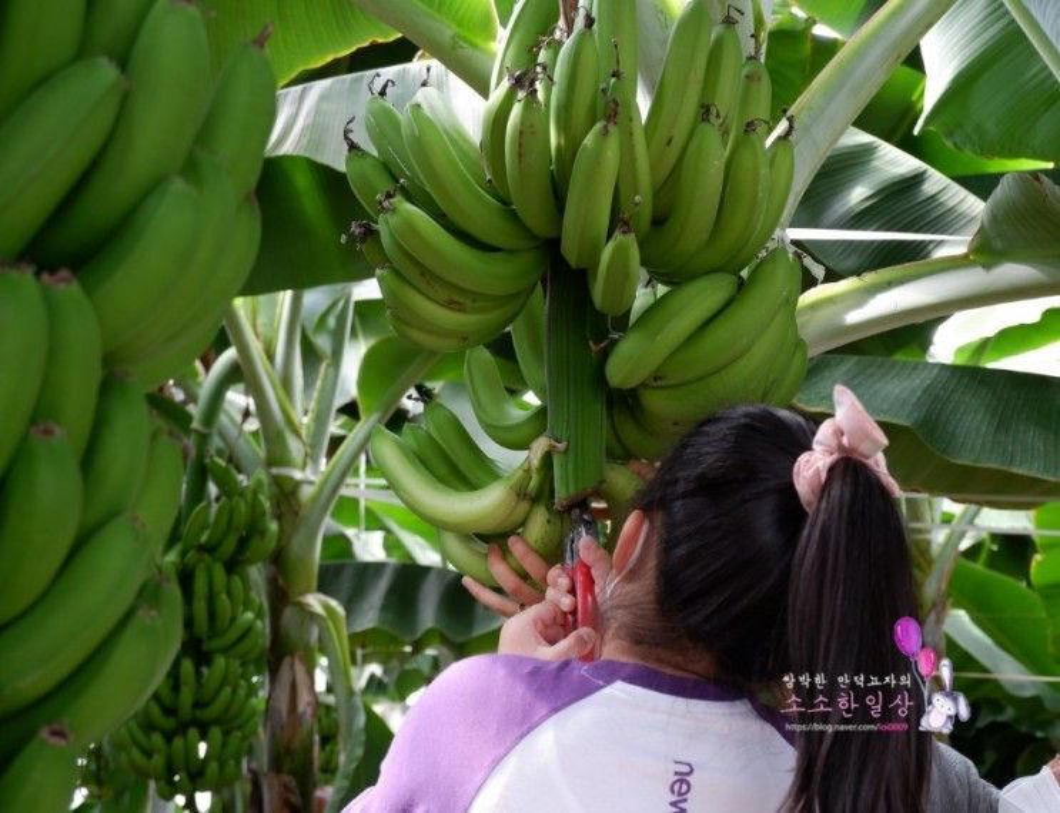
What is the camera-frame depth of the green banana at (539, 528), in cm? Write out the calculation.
Edge pixels: (540, 501), (552, 563)
Real size across the view ≈ 6.0 cm
Size in the image = √((552 - 540)² + (563 - 501)²) = 63 px
Focal length ≈ 1440 px
Distance from the camera = focal length × real size / size in the image = 1440 × 6.0 / 63 = 137.1 cm
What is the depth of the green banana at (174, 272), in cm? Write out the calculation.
Edge pixels: (232, 181), (102, 340)
Real size across the view ≈ 12.4 cm
Size in the image = √((232 - 102)² + (340 - 181)²) = 205 px
Distance from the camera = focal length × real size / size in the image = 1440 × 12.4 / 205 = 87.1 cm
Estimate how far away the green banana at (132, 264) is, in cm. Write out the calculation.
Edge pixels: (201, 200), (96, 316)
Real size across the view ≈ 9.0 cm
Size in the image = √((201 - 96)² + (316 - 200)²) = 156 px
Distance from the camera = focal length × real size / size in the image = 1440 × 9.0 / 156 = 83.1 cm
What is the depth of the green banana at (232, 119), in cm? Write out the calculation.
Edge pixels: (259, 42), (223, 171)
Real size across the view ≈ 8.4 cm
Size in the image = √((259 - 223)² + (171 - 42)²) = 134 px
Distance from the camera = focal length × real size / size in the image = 1440 × 8.4 / 134 = 90.3 cm
